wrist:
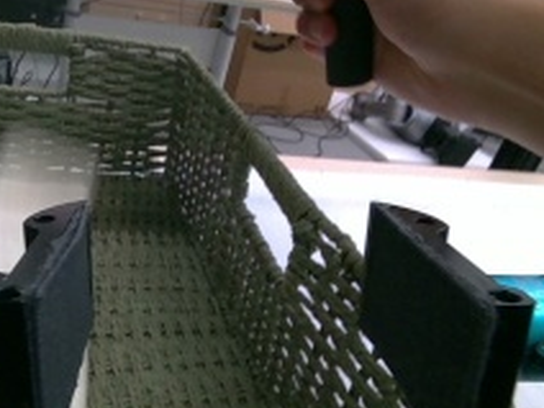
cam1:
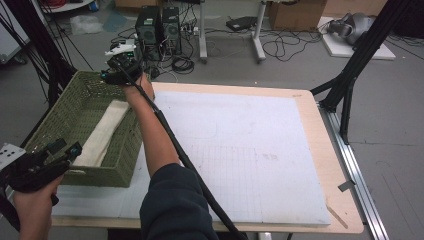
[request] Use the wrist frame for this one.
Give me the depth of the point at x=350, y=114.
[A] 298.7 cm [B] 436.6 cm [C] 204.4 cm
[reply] [A]
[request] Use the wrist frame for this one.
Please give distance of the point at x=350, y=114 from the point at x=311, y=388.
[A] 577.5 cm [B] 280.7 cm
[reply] [B]
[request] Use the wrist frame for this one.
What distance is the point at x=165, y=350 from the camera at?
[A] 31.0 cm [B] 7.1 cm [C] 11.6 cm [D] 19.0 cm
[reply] [A]
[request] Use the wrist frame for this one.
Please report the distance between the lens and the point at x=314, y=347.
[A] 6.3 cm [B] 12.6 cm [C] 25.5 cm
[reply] [C]
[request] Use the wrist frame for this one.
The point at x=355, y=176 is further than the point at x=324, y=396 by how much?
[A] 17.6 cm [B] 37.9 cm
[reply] [B]
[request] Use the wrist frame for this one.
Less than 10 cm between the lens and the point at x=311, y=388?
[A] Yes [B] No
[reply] [B]
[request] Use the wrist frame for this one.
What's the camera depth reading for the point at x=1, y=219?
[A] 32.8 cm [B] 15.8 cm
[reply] [A]
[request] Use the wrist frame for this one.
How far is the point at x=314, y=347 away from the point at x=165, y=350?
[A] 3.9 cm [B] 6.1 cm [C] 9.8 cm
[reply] [C]
